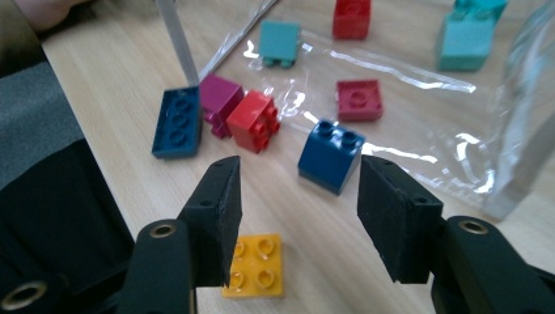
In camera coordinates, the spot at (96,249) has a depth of 0.258 metres.
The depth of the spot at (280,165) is 0.204 metres.
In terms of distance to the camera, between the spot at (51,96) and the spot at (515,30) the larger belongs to the spot at (51,96).
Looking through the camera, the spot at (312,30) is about 0.275 metres away.
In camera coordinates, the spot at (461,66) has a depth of 0.222 metres.
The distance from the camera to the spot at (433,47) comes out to 0.244 metres.
